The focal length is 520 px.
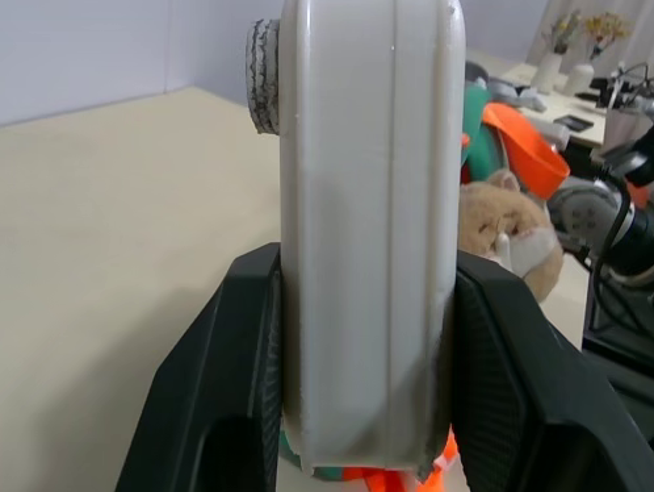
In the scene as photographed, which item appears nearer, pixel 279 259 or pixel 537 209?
pixel 279 259

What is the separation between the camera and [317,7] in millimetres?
76

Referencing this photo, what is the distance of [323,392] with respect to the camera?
80 millimetres

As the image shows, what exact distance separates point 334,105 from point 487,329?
0.125 feet

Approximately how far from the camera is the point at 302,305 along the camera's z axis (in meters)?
0.08

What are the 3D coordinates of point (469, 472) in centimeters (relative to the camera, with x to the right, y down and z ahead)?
(2.0, 3.1, 7.3)

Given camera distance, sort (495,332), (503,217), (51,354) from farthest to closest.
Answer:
(51,354), (503,217), (495,332)

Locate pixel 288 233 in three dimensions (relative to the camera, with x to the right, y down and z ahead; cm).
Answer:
(-0.6, -0.2, 7.9)

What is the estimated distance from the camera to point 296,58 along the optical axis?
0.250 ft

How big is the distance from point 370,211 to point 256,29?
3.7 cm

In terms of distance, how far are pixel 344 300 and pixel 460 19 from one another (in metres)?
0.04

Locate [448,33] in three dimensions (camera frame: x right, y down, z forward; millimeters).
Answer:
(18, -31, 75)

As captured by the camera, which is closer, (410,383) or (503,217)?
(410,383)

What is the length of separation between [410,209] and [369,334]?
0.02 metres

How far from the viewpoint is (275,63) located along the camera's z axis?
0.272 ft

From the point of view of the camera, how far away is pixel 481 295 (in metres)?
0.07

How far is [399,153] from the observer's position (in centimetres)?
7.6

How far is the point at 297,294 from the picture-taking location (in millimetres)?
79

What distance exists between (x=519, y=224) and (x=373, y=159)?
20.4cm

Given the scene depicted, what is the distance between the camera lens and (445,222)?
77 millimetres

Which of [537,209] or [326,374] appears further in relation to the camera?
[537,209]

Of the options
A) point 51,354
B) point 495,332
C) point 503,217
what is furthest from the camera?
point 51,354
